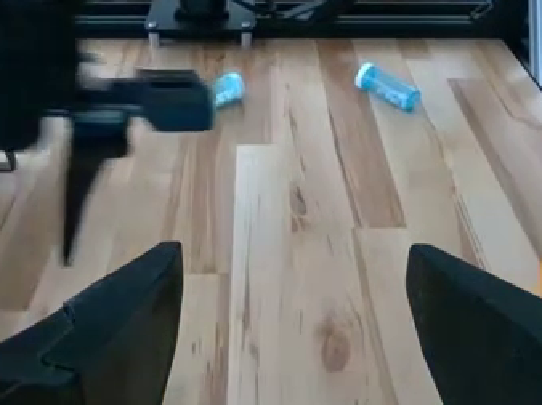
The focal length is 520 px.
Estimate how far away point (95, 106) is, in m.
0.228
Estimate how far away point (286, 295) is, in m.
0.348
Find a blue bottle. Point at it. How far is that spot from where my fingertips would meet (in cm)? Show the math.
Where the fingertips would meet: pixel (306, 269), depth ≈ 11.0 cm
Blue bottle: pixel (374, 80), depth ≈ 51.9 cm
Ahead = object depth − fingertip depth = 51.9 − 11.0 = 40.9 cm
Right of the fingertips ≈ 10.6 cm
Down from the fingertips ≈ -11.7 cm
Total distance = √(ahead² + right² + down²) = √(40.9² + 10.6² + (-11.7)²) = 43.8 cm
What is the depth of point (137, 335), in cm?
7.4
